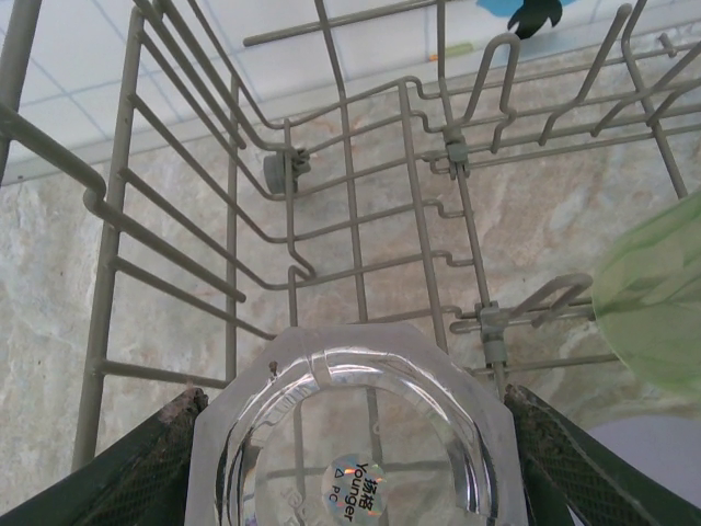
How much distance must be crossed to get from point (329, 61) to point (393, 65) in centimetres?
5.2

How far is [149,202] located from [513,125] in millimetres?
278

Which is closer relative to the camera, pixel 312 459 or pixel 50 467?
pixel 312 459

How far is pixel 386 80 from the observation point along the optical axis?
0.348 m

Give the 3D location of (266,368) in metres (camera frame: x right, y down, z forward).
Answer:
(-0.016, 0.020, 0.084)

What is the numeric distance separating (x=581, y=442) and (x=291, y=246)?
0.761 feet

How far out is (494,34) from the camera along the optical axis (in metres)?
0.336

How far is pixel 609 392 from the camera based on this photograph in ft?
0.743

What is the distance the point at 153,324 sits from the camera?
0.297 m

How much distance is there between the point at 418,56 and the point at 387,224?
0.499ft

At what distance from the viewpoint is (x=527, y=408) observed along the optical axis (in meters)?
0.080

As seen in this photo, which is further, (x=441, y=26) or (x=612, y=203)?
(x=441, y=26)

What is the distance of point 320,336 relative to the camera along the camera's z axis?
0.089 m

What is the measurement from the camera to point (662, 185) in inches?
10.23

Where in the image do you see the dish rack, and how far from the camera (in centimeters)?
(110, 253), 12.1 centimeters

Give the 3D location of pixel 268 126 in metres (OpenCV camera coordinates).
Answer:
(-0.063, -0.108, 0.335)

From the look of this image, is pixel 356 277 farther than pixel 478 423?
Yes

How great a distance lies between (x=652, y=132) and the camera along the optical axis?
0.895ft

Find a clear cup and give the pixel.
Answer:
[357, 466]
